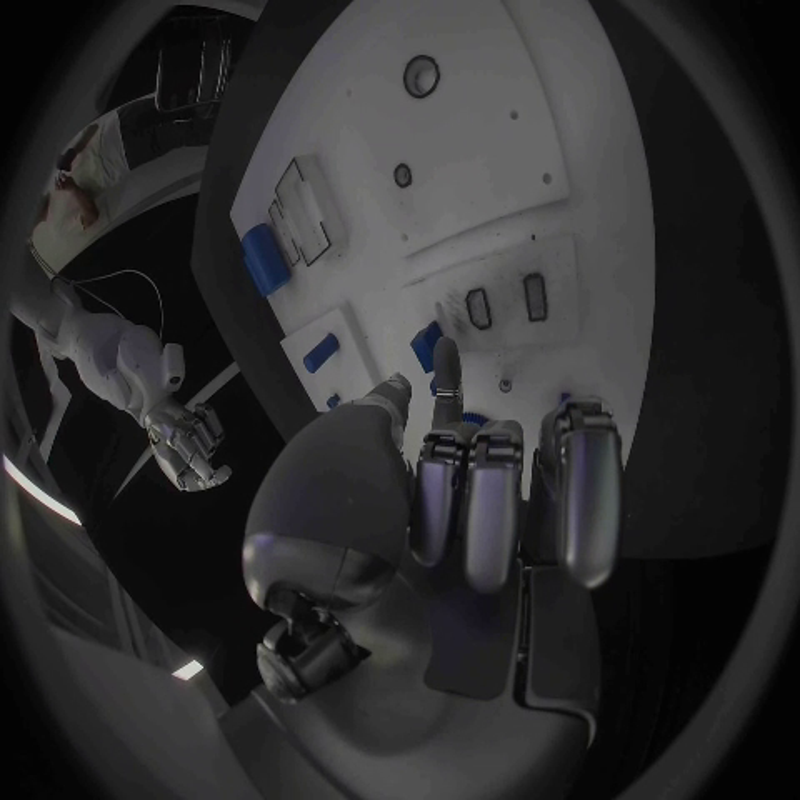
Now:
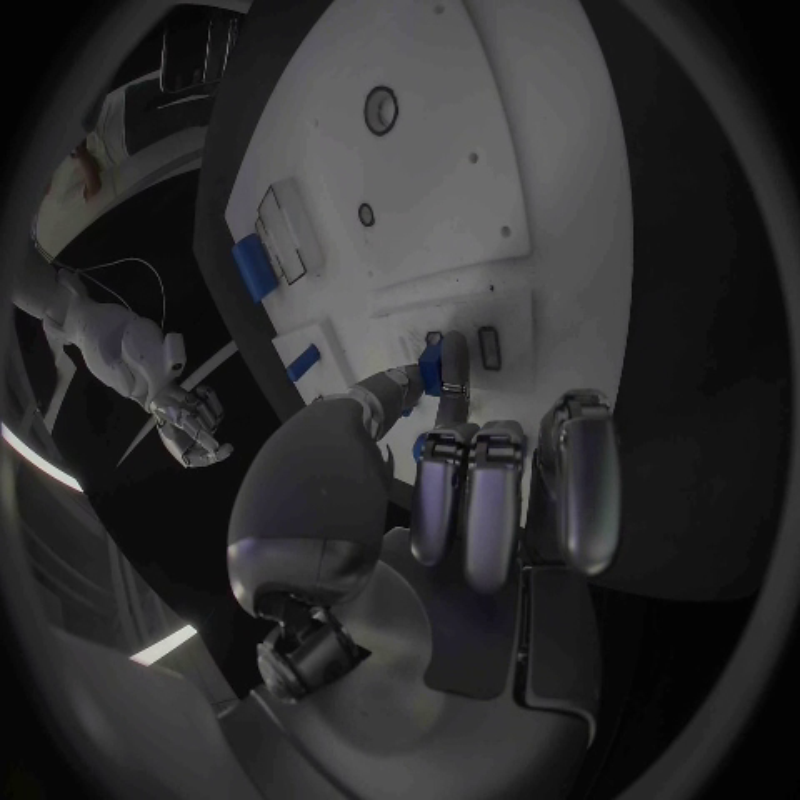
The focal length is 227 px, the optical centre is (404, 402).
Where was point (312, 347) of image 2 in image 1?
[329, 336]
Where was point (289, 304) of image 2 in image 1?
[301, 296]
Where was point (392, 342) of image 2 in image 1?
[427, 311]
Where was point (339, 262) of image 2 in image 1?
[365, 235]
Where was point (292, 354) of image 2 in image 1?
[305, 349]
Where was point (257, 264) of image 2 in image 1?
[269, 252]
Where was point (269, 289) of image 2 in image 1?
[280, 280]
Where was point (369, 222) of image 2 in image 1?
[405, 183]
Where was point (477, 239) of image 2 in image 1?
[520, 187]
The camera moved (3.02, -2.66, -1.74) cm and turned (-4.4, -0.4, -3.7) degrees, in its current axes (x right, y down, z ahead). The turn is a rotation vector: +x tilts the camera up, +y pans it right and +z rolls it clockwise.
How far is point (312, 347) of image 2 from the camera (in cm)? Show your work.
In image 1: (329, 336)
Lens distortion: too large to triangulate
Depth by eye ≈ 22.6 cm
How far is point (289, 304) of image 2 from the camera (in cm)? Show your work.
In image 1: (301, 296)
Lens distortion: too large to triangulate
Depth by eye ≈ 23.8 cm
